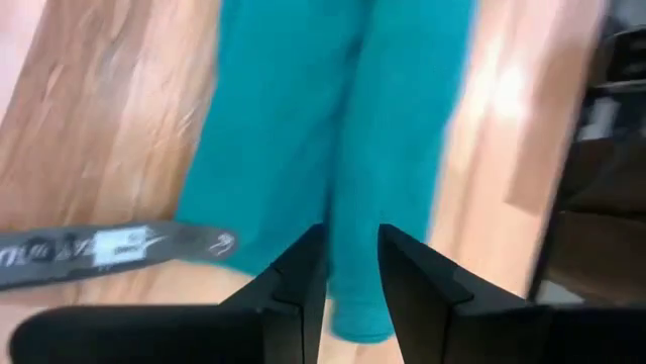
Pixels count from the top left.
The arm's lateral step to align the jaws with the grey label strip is 8.6 cm left.
